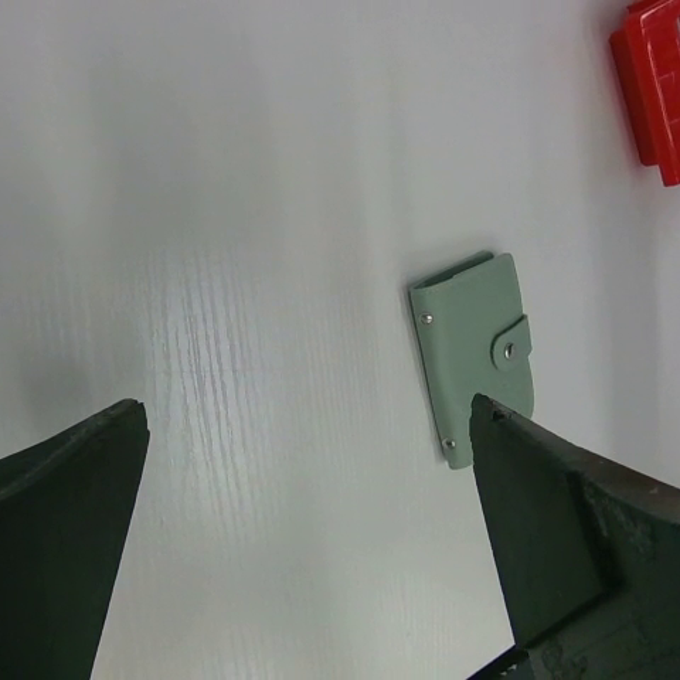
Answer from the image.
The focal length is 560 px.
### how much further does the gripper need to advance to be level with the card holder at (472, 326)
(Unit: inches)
4.7

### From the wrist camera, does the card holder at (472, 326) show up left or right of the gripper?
right

